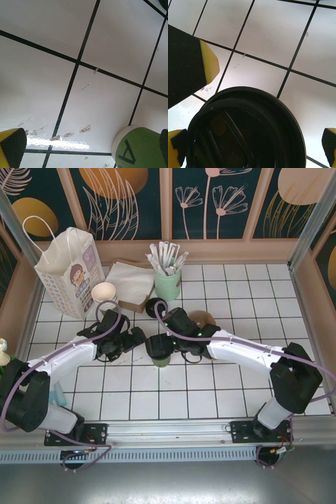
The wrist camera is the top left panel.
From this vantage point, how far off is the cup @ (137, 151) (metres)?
About 0.144 metres.

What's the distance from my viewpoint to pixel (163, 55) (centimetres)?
Somewhere near 19.2 centimetres.

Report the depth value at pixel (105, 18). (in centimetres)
Its depth is about 14.8 centimetres.

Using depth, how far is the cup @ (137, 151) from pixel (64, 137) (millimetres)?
I'd say 80 millimetres.

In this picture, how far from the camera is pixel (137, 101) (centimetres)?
Its depth is about 18.6 centimetres.

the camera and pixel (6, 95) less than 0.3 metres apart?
yes

